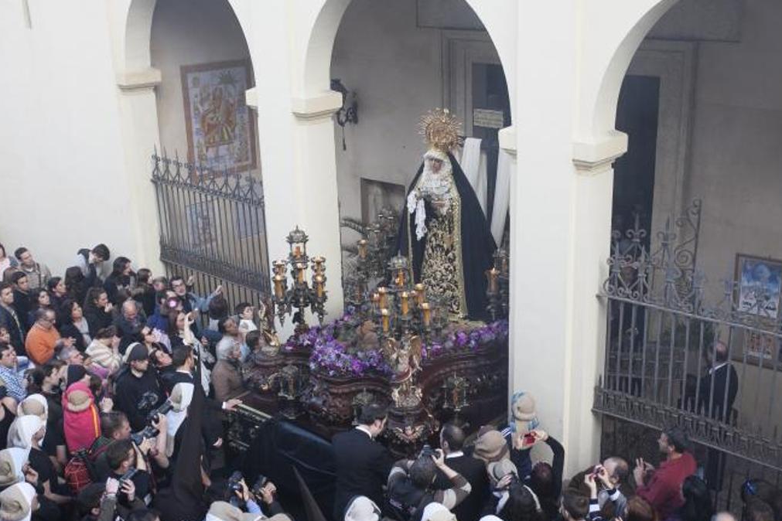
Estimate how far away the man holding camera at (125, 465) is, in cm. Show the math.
Endpoints: (115, 440), (145, 503)
Actual size ~ 40.9 cm
Apparent size = sqrt((145 - 115)**2 + (503 - 440)**2) = 70 px
Focal length ~ 960 px
Distance = focal length * actual size / apparent size = 960 * 40.9 / 70 = 560.9 cm
